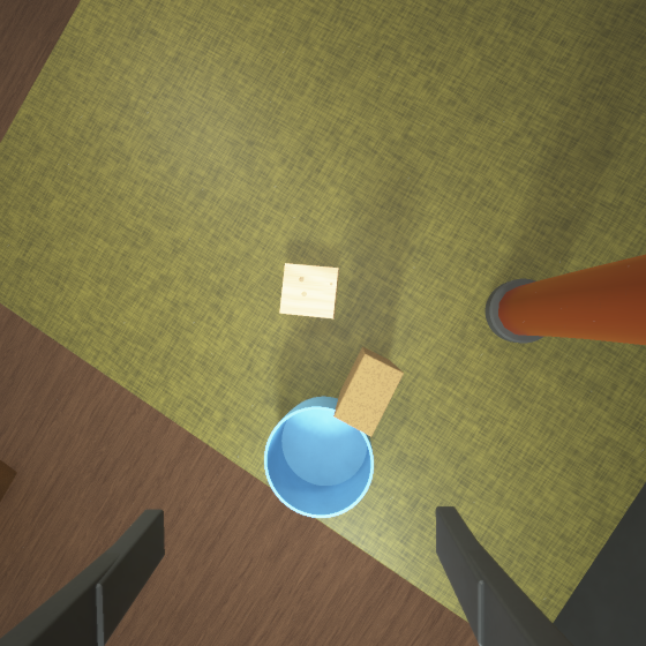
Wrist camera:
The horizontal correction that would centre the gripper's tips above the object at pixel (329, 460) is 100 mm.
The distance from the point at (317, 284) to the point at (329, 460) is 262 mm.
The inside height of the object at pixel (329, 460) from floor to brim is 76 mm.
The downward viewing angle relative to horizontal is 84 degrees.
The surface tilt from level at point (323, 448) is 0 degrees.
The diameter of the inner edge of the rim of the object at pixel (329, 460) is 133 mm.
